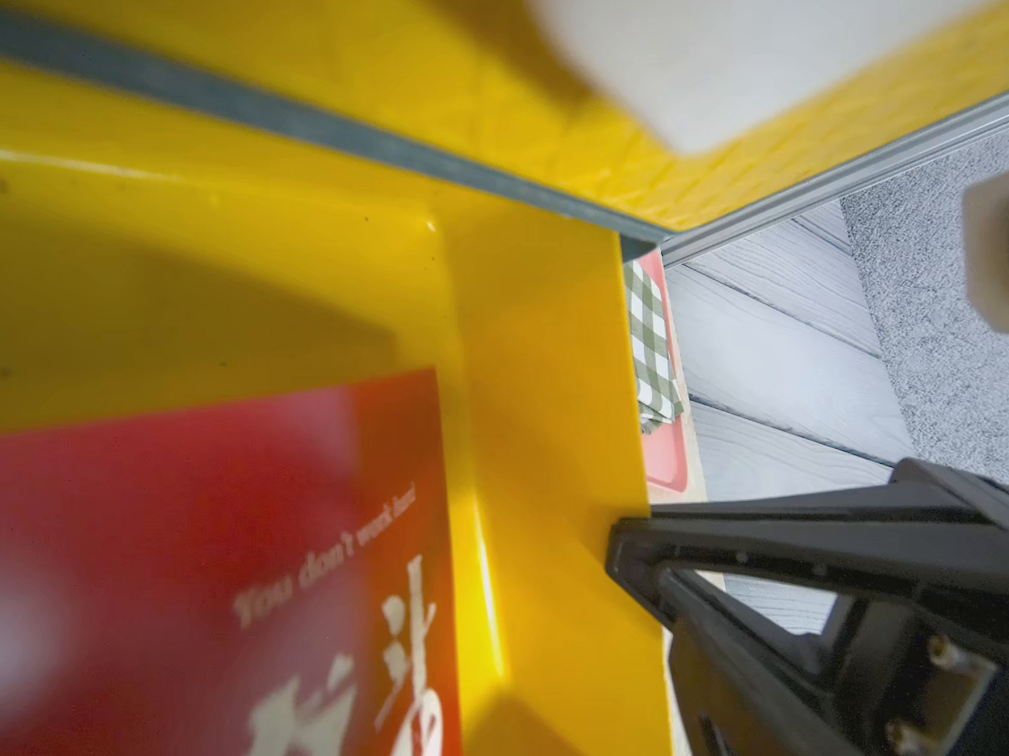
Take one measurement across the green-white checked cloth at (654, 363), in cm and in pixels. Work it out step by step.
Actual size ≈ 16.5 cm
Endpoints: (642, 268), (662, 424)
Size in pixels = √((662 - 642)² + (424 - 268)²) = 157 px
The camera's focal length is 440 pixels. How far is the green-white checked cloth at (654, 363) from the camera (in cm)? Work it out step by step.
Distance from the camera = focal length × actual size / size in pixels = 440 × 16.5 / 157 = 46.2 cm
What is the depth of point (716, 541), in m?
0.10
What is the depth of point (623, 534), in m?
0.11
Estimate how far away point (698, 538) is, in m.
0.10
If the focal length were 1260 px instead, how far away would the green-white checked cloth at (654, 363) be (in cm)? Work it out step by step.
Distance from the camera = focal length × actual size / size in pixels = 1260 × 16.5 / 157 = 132.4 cm
